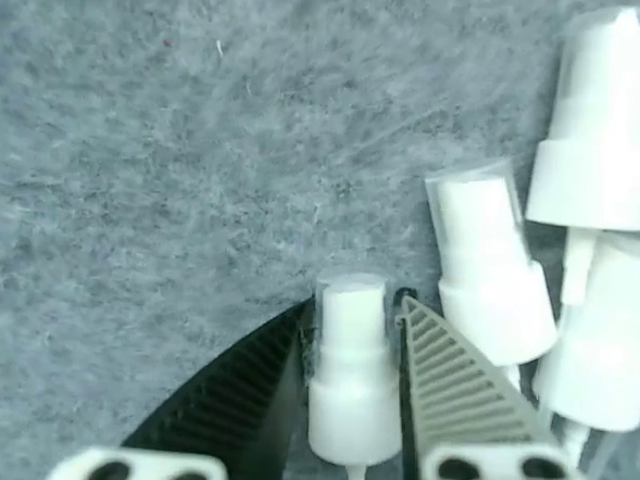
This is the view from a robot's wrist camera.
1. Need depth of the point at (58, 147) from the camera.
0.116 m
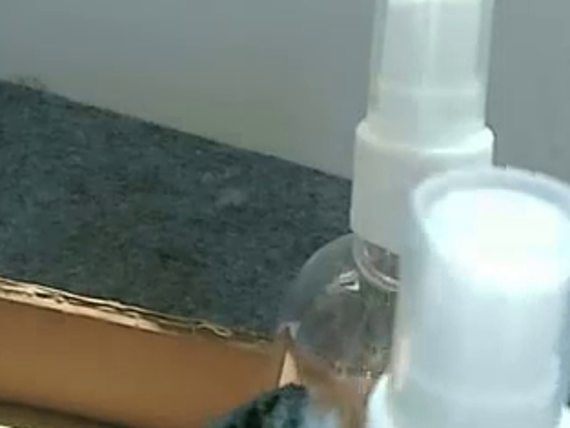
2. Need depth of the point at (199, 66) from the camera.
0.317 m
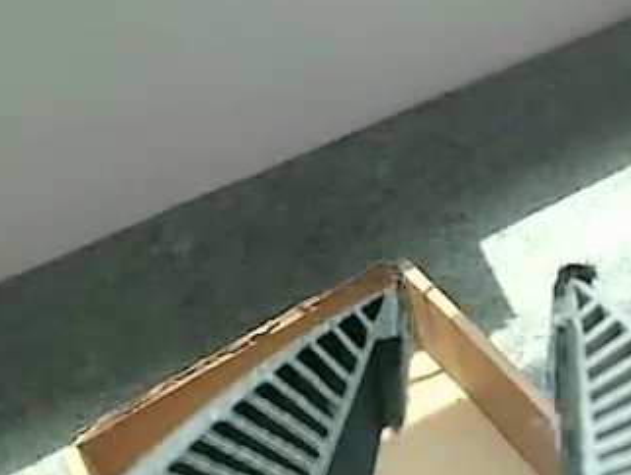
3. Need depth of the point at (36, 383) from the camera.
0.429 m
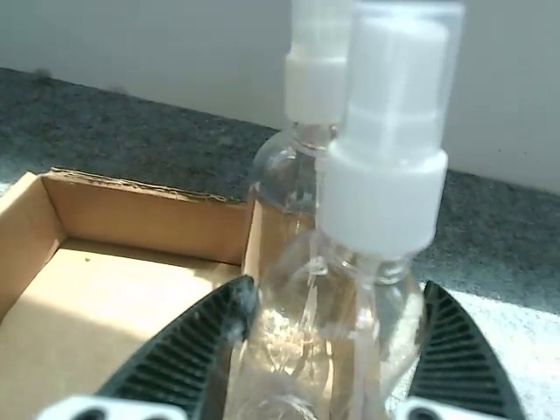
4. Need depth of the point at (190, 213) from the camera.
0.185 m
